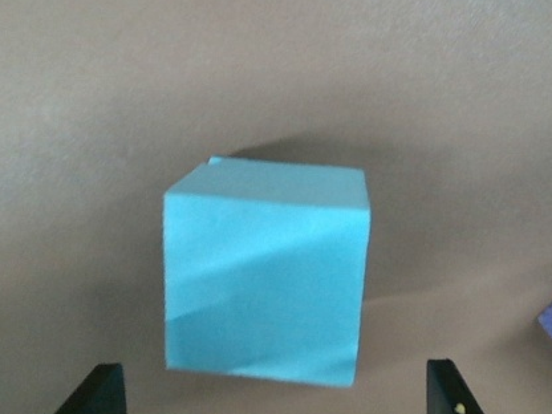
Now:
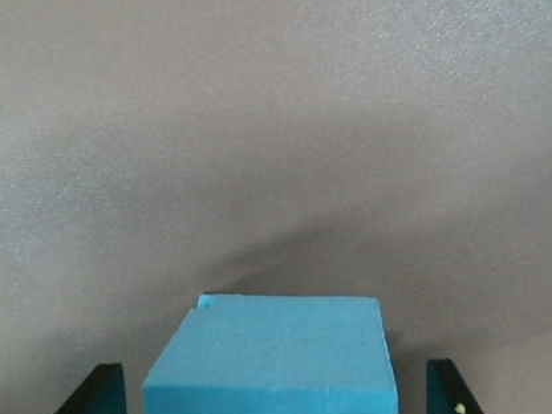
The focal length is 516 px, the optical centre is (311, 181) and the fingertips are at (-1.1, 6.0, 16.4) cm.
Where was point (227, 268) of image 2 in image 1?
[234, 139]
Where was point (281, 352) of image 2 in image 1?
[279, 189]
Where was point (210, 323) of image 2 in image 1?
[219, 172]
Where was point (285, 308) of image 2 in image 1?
[284, 169]
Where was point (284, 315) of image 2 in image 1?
[283, 172]
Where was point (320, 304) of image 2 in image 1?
[313, 169]
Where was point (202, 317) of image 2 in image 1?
[212, 169]
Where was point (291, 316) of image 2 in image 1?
[288, 173]
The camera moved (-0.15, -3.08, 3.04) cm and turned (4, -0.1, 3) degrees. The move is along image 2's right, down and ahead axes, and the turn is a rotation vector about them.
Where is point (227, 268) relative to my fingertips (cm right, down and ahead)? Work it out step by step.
Same point in image 1: (234, 139)
Lens distortion: small
Corrected for the turn = (234, 139) rotated by (-4, 0.1, -3) degrees = (234, 179)
Disparity in y = 179 - 268 = -89 px
Pixels from centre = 179 - 181 = -2 px
Depth = (focal length * move down - pixels from centre * move ahead) / disparity = (516 * (-3.08) - (-2) * 3.04) / (-89) = (-1589.28 - (-6.08)) / (-89) = -1583.2 / (-89) = 17.8 cm
Right of the camera = (x - centre x) * depth / focal length = (227 - 311) * 17.8 / 516 = -2.9 cm
Down from the camera = (y - centre y) * depth / focal length = (268 - 181) * 17.8 / 516 = 3.0 cm
From the fingertips = (right, down, depth) - fingertips = (-2.9, 3.0, 17.8) - (-1.1, 6.0, 16.4) = (-1.8, -3.0, 1.4) cm
Between the fingers? no
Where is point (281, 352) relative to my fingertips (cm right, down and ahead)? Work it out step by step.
Same point in image 1: (279, 189)
Lens distortion: small
Corrected for the turn = (279, 189) rotated by (-4, 0.1, -3) degrees = (281, 227)
Disparity in y = 227 - 352 = -125 px
Pixels from centre = 227 - 181 = 46 px
Depth = (focal length * move down - pixels from centre * move ahead) / disparity = (516 * (-3.08) - 46 * 3.04) / (-125) = (-1589.28 - 139.84) / (-125) = -1729.12 / (-125) = 13.8 cm
Right of the camera = (x - centre x) * depth / focal length = (281 - 311) * 13.8 / 516 = -0.8 cm
Down from the camera = (y - centre y) * depth / focal length = (352 - 181) * 13.8 / 516 = 4.6 cm
From the fingertips = (right, down, depth) - fingertips = (-0.8, 4.6, 13.8) - (-1.1, 6.0, 16.4) = (0.3, -1.4, -2.6) cm
Between the fingers? maybe
